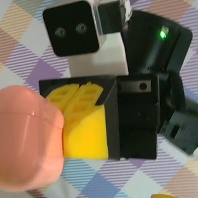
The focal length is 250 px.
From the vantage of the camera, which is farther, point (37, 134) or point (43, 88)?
point (43, 88)

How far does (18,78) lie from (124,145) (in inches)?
25.44

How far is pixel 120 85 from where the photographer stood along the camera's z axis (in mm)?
208

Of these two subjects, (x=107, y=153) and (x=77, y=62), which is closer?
(x=107, y=153)

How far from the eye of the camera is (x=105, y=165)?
0.761 metres

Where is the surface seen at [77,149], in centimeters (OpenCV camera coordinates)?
(-1.2, 2.9, 13.9)

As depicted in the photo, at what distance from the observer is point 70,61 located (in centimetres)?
22.2

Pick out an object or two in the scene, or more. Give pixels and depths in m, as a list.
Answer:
- pink case [22, 138]: 0.094 m

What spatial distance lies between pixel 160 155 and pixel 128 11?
2.011ft

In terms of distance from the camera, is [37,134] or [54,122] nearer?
[37,134]

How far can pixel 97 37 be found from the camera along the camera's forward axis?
193 mm

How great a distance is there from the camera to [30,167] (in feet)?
0.312

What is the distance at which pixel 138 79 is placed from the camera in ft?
0.669

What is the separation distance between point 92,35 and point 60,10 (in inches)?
1.18

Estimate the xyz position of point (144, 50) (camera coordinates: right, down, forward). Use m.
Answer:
(0.045, -0.048, 0.263)

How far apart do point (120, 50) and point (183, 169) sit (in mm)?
625

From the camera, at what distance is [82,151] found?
0.141 m

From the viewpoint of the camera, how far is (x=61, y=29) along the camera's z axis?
0.196 metres
